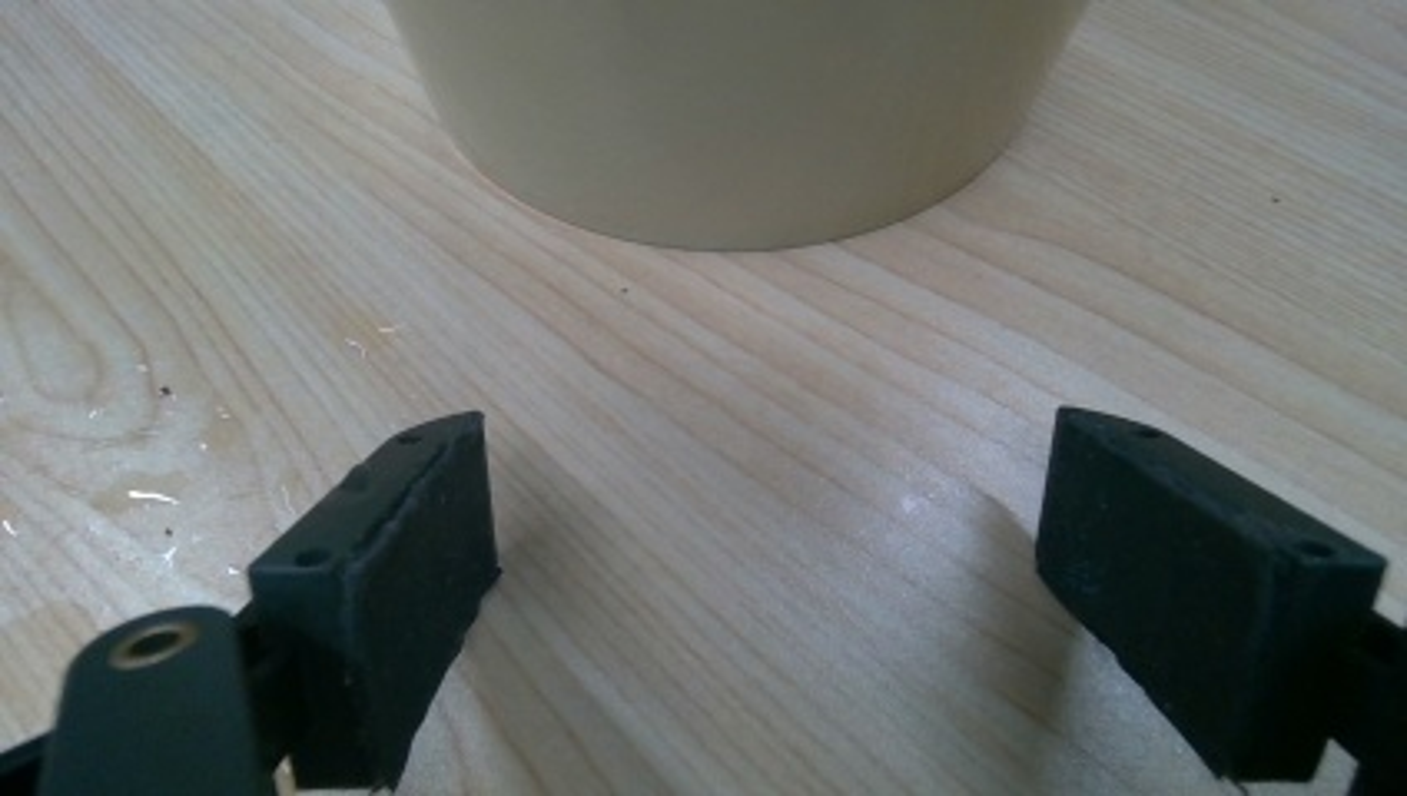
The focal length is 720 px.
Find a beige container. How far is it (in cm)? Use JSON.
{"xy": [691, 124], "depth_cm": 10.6}
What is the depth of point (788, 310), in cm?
12.4
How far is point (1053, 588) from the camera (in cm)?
9.7
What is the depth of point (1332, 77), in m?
0.152
